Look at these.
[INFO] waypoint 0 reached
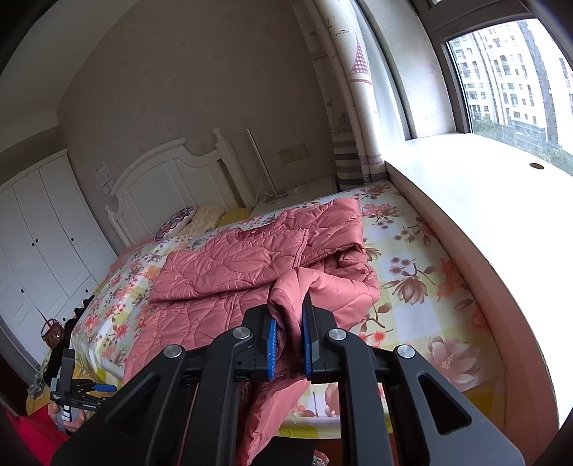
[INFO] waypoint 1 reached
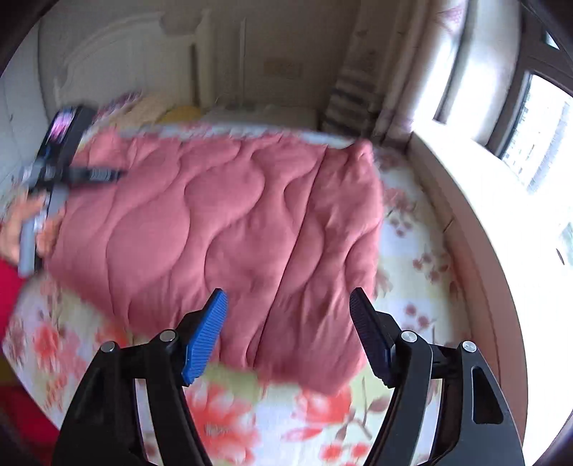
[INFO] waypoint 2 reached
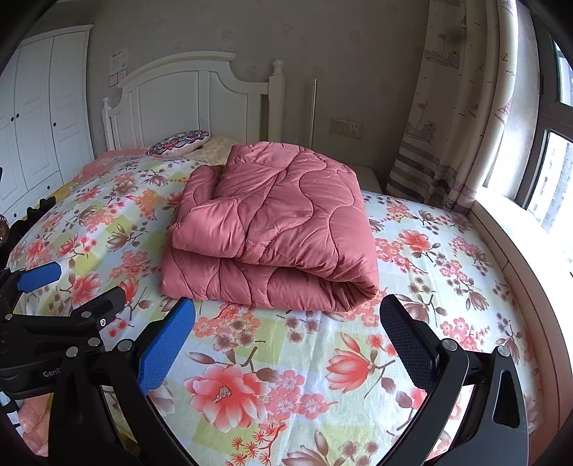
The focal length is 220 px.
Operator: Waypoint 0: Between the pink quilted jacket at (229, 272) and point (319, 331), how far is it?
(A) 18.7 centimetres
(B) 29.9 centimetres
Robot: B
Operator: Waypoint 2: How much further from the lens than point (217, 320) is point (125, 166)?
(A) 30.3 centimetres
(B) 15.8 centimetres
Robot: A
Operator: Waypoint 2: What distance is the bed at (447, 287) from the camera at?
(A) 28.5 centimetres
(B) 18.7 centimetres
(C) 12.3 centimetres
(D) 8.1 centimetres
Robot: A
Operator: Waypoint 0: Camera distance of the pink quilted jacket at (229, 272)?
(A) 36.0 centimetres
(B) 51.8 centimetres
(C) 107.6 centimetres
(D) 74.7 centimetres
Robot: A
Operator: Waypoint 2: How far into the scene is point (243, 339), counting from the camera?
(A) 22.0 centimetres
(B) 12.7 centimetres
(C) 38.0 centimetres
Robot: A
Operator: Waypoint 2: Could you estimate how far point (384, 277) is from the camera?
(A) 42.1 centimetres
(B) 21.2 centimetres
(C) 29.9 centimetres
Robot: C
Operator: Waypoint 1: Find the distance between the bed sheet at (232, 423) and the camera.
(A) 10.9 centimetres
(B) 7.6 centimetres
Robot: A
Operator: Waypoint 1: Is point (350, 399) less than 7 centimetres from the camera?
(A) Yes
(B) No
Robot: B
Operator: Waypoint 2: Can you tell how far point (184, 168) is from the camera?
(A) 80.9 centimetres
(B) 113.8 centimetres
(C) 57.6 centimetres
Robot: C
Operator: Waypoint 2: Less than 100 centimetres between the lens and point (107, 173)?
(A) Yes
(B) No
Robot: A
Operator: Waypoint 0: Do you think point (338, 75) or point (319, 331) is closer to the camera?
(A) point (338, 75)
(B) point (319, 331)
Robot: B
